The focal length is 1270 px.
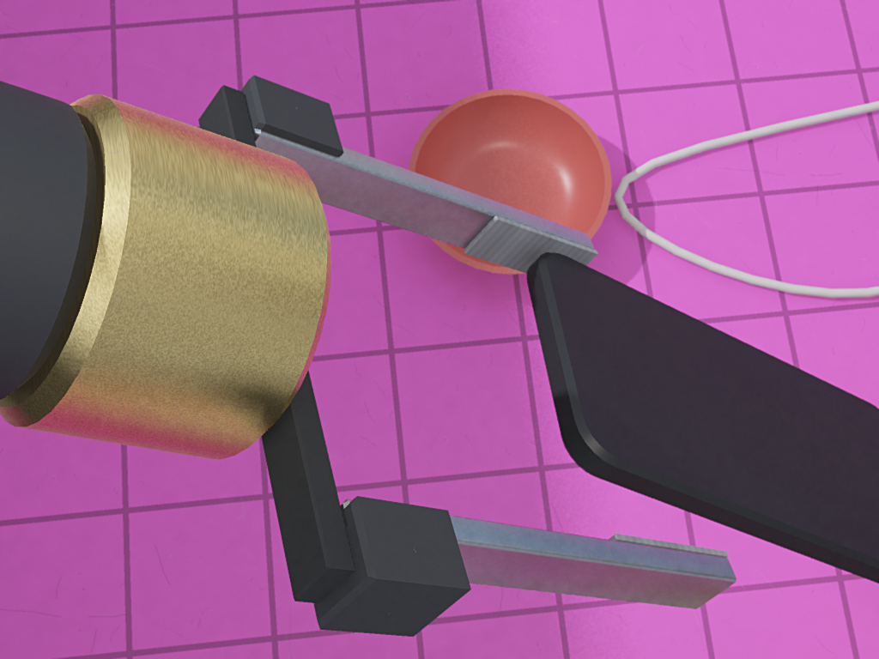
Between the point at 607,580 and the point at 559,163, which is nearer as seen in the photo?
the point at 607,580

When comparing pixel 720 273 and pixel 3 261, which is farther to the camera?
pixel 720 273

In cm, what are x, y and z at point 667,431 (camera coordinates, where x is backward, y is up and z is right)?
(-30.6, -2.5, 5.5)

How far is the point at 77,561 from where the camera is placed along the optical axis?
1.734ft

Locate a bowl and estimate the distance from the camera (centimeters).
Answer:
[518,160], 58.7 centimeters

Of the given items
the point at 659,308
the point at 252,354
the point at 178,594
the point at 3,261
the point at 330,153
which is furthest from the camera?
the point at 178,594

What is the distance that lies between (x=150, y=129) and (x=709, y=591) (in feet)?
0.512

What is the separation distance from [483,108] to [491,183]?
0.034 meters

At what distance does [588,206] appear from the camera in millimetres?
569

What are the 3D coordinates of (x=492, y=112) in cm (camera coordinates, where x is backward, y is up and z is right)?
(-58.2, 9.9, 2.4)

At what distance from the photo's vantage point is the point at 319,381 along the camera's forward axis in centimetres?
55.5

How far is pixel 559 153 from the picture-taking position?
58.3cm

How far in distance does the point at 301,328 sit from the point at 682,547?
0.105 m

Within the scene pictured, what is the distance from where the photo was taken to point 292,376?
222mm

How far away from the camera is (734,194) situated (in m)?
0.587

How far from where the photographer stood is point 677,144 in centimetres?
59.5

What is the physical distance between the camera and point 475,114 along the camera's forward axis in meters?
0.581

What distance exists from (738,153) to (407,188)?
332 mm
